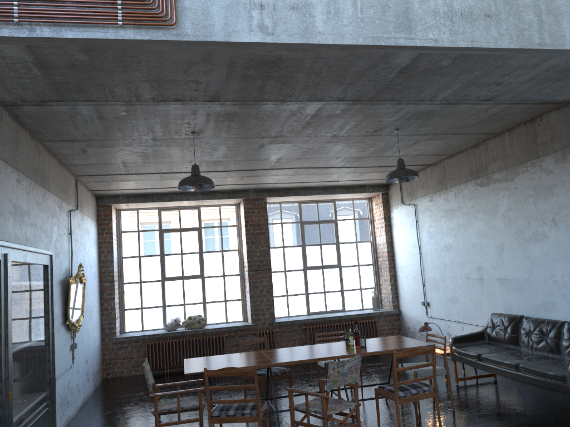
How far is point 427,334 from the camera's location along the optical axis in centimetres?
701

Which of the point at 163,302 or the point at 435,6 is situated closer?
the point at 435,6

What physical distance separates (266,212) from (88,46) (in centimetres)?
862

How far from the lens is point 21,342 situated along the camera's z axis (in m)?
3.59

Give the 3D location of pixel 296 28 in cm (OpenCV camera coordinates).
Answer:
(8, -121, 323)

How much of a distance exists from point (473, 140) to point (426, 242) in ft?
9.37

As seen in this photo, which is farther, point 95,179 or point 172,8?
point 95,179

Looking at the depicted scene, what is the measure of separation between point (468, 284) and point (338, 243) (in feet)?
13.7

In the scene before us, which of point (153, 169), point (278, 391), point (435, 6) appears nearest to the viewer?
point (435, 6)

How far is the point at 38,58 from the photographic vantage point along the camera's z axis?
10.3ft

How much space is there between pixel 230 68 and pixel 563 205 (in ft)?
17.4

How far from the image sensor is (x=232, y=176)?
9.76 metres

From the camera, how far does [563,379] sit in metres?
5.47

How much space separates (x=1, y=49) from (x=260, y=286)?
8.82 m

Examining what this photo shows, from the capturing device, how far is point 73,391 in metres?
7.66

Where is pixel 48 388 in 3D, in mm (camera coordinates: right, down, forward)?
(-2017, 1491, 4204)

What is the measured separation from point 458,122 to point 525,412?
394 cm

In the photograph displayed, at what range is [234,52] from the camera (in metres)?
3.28

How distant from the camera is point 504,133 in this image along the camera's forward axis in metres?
7.79

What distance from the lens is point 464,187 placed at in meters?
8.95

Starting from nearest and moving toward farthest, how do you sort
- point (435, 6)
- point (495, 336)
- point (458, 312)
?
point (435, 6) < point (495, 336) < point (458, 312)

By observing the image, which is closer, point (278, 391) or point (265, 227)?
point (278, 391)

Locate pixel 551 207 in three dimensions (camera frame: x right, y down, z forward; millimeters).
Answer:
(3721, -82, 6896)
